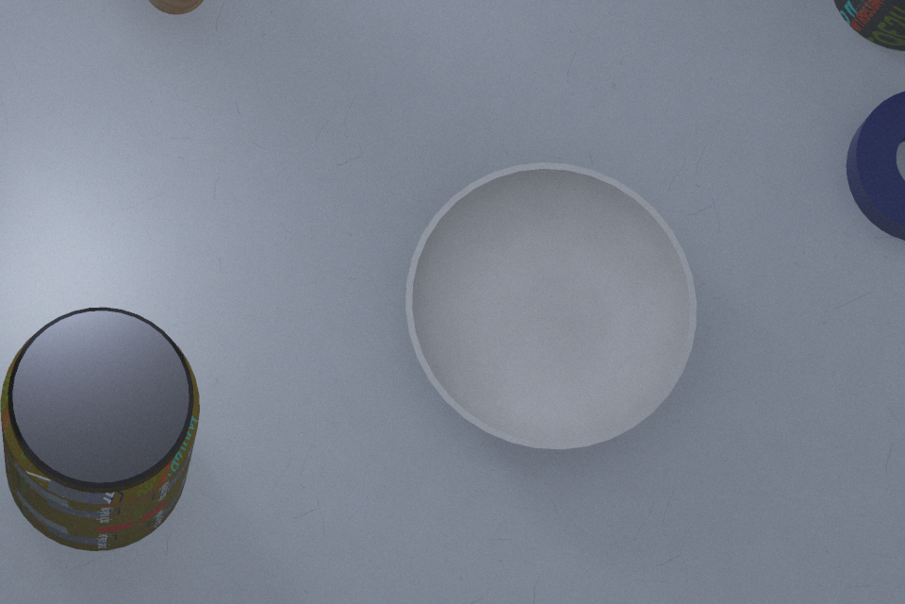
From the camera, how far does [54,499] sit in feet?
4.181

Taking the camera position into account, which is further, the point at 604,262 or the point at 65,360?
the point at 604,262

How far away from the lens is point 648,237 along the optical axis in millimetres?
1430

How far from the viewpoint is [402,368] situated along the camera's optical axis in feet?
4.666

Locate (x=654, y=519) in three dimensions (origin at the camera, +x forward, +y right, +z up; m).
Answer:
(1.420, 0.093, -0.100)

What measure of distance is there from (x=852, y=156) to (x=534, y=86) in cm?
15.4

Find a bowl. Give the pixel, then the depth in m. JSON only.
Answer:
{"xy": [551, 306], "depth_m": 1.434}

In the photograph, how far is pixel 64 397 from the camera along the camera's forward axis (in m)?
1.249

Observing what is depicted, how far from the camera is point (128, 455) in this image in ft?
4.089

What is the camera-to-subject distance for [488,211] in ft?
4.688

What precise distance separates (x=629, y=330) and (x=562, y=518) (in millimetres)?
93

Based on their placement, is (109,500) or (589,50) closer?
(109,500)

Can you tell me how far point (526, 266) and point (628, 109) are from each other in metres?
0.094

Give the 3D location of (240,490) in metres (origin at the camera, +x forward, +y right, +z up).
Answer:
(1.400, -0.096, -0.085)

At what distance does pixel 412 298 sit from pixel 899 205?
0.780ft

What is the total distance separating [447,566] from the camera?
4.603ft

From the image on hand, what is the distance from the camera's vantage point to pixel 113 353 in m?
1.255
